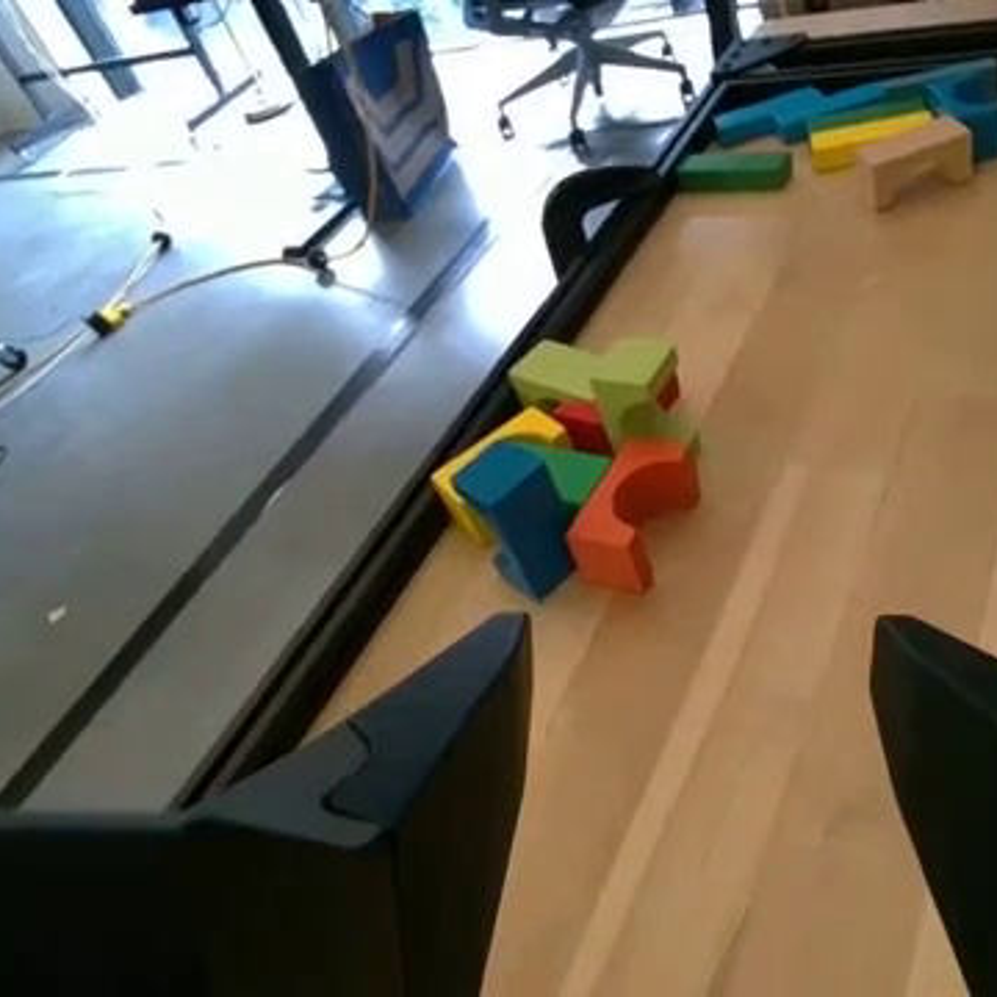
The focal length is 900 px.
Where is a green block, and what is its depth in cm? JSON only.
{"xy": [715, 170], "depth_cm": 59.2}
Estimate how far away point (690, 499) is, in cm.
39.7
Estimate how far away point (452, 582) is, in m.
0.405
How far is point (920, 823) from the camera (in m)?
0.092
